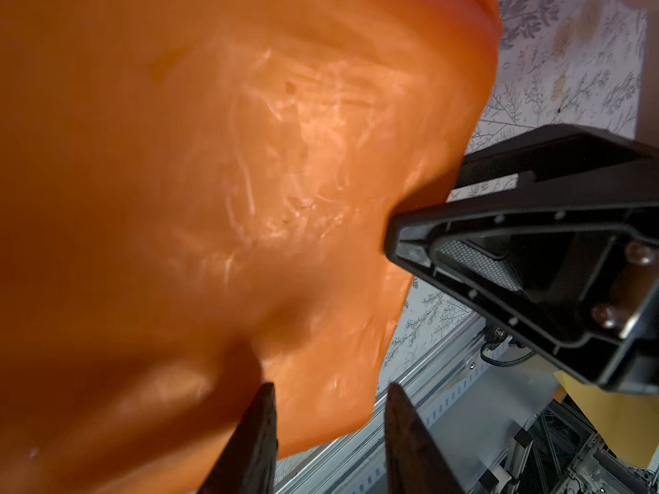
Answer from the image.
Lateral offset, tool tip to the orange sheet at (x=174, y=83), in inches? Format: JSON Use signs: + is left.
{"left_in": 1.0}
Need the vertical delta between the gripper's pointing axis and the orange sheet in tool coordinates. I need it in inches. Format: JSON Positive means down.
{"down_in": -3.2}
